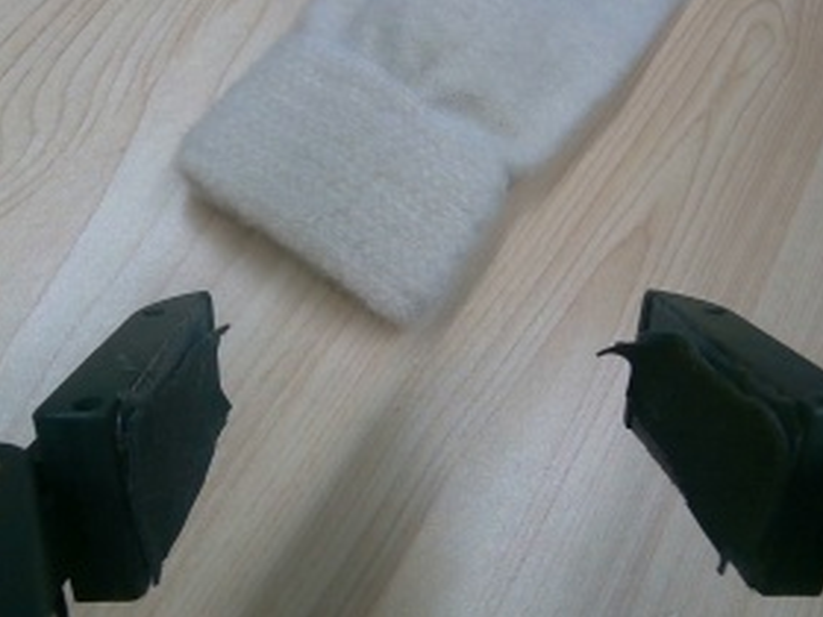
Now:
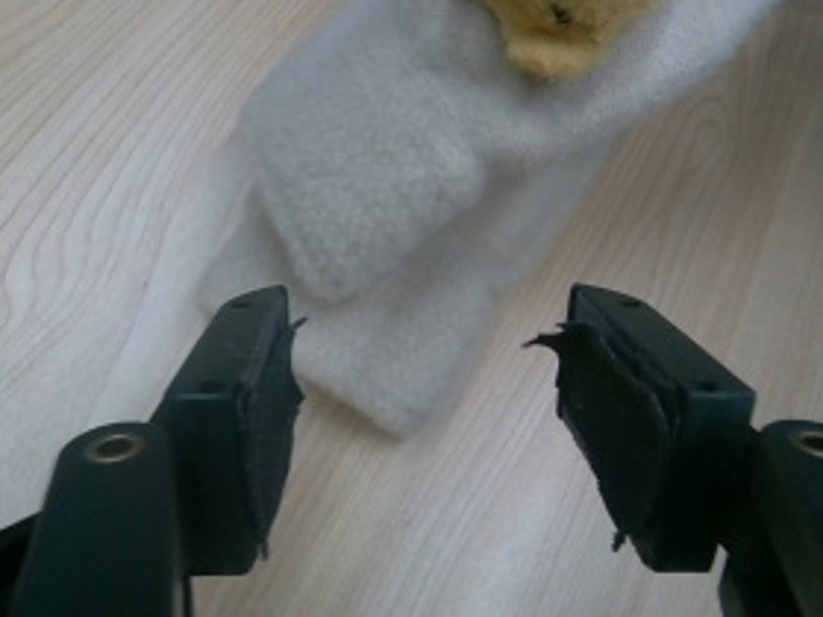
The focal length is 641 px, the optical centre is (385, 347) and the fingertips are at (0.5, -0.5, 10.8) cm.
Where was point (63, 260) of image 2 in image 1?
[34, 117]
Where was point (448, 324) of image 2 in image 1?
[456, 202]
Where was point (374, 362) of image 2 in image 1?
[370, 236]
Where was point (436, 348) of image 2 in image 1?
[441, 226]
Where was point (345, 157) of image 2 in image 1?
out of view
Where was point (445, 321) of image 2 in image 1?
[453, 198]
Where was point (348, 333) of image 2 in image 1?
[342, 201]
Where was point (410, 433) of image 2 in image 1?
[409, 321]
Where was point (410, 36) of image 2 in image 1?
out of view
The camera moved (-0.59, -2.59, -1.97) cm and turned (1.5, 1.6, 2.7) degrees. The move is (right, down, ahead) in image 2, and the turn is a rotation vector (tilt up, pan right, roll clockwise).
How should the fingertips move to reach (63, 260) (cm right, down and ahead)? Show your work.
Same point in image 1: (34, 117)
Lens distortion: small
With the camera's turn undone = (34, 117) rotated by (-1.5, -1.6, -2.7) degrees = (3, 150)
Shift in y = 150 − 260 = -110 px
Pixels from centre = 150 − 347 = -197 px
Depth = (focal length × move down − pixels from centre × move ahead) ÷ shift = (641 × (-2.59) − (-197) × (-1.97)) ÷ (-110) = (-1660.19 − 388.09) ÷ (-110) = -2048.28 ÷ (-110) = 18.6 cm
Right of the camera = (x − centre x) × depth ÷ focal length = (63 − 385) × 18.6 ÷ 641 = -9.3 cm
Down from the camera = (y − centre y) × depth ÷ focal length = (260 − 347) × 18.6 ÷ 641 = -2.5 cm
From the fingertips = (right, down, depth) − fingertips = (-9.3, -2.5, 18.6) − (0.5, -0.5, 10.8) = (-9.8, -2.0, 7.8) cm
Is that point where the fingertips would close? no
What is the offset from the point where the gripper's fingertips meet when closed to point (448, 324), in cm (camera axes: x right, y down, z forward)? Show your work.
Same point in image 1: (456, 202)
Lens distortion: small
With the camera's turn undone = (456, 202) rotated by (-1.5, -1.6, -2.7) degrees = (431, 217)
Shift in y = 217 − 324 = -107 px
Pixels from centre = 217 − 347 = -130 px
Depth = (focal length × move down − pixels from centre × move ahead) ÷ shift = (641 × (-2.59) − (-130) × (-1.97)) ÷ (-107) = (-1660.19 − 256.1) ÷ (-107) = -1916.29 ÷ (-107) = 17.9 cm
Right of the camera = (x − centre x) × depth ÷ focal length = (448 − 385) × 17.9 ÷ 641 = 1.8 cm
Down from the camera = (y − centre y) × depth ÷ focal length = (324 − 347) × 17.9 ÷ 641 = -0.6 cm
From the fingertips = (right, down, depth) − fingertips = (1.8, -0.6, 17.9) − (0.5, -0.5, 10.8) = (1.3, -0.1, 7.1) cm
Is that point where the fingertips would close? no
